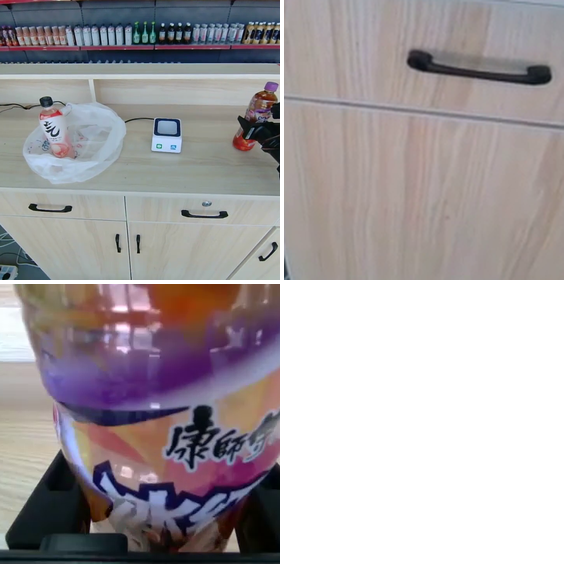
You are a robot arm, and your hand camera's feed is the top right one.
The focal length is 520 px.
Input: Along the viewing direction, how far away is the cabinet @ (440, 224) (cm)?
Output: The cabinet @ (440, 224) sits about 63.4 centimeters away.
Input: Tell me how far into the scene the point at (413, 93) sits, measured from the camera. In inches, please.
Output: It's 19.4 inches away.
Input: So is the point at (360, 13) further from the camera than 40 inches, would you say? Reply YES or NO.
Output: NO
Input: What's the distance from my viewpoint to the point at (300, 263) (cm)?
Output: It's roughly 72.5 centimeters from the lens.
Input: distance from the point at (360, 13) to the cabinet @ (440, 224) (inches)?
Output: That's roughly 11.7 inches.
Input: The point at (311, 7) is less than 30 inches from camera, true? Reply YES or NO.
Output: YES
